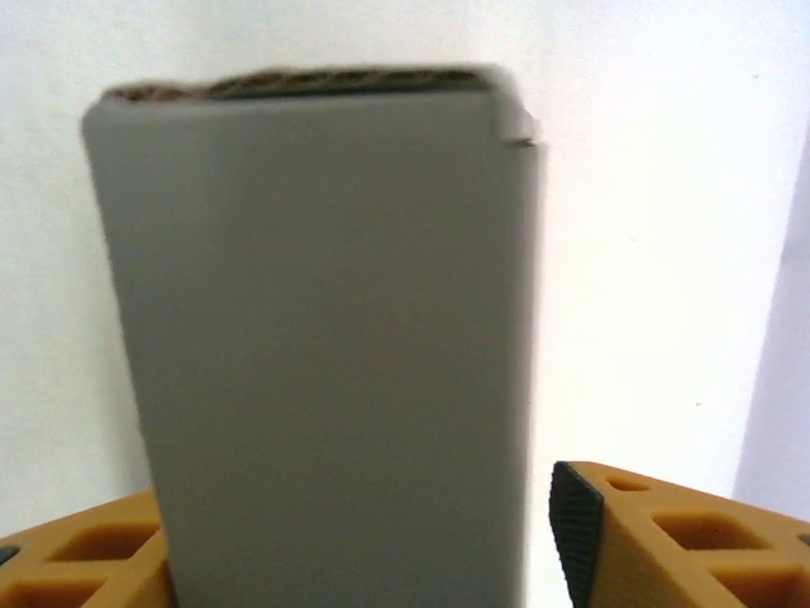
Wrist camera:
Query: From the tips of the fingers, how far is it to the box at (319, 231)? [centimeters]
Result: The box at (319, 231) is 6.4 centimeters away.
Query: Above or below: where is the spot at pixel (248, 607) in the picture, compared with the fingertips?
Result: The spot at pixel (248, 607) appears below the fingertips in the picture.
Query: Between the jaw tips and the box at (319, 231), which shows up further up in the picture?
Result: The box at (319, 231) is further up in the picture.
